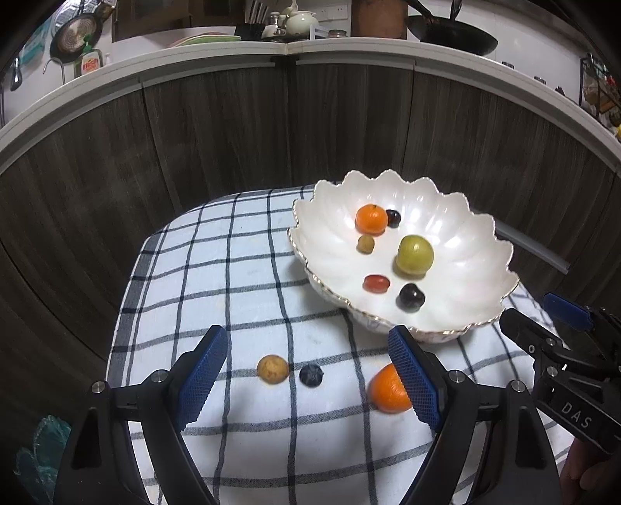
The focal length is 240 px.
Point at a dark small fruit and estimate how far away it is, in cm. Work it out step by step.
Pixel: (410, 297)
Edges: (401, 306), (420, 289)
Span in pixels = sqrt((420 - 401)^2 + (306 - 289)^2) = 25 px
Real span: about 2.6 cm
Distance from the camera = focal length * real span / span in pixels = 240 * 2.6 / 25 = 25.0 cm
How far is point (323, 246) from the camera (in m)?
0.30
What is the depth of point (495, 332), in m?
0.21
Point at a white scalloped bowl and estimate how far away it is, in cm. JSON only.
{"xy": [466, 282], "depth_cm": 25.5}
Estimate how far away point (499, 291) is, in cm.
19.7
